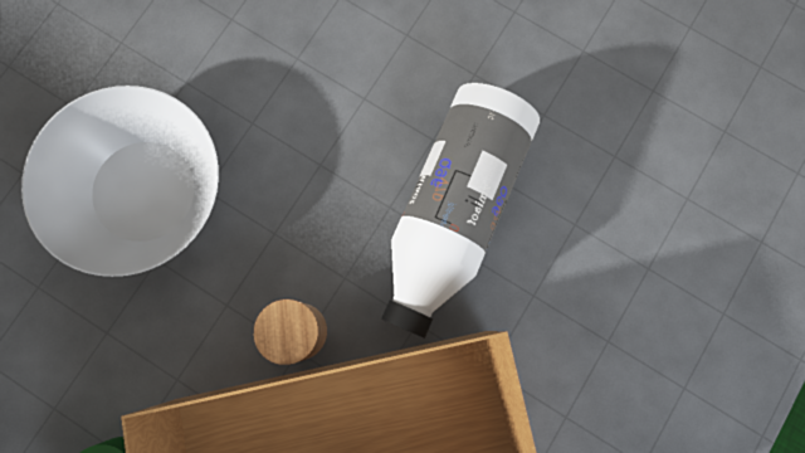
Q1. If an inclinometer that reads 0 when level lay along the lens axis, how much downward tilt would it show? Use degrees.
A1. 80 deg.

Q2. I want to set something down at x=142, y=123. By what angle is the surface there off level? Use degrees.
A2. 49 deg.

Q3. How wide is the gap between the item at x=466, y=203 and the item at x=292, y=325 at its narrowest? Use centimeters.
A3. 3.8 centimetres.

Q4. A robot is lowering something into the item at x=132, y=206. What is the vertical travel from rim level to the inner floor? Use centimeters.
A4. 3.5 centimetres.

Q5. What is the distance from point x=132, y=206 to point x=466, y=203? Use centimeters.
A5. 23.1 centimetres.

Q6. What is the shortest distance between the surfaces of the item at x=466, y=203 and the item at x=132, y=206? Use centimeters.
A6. 11.5 centimetres.

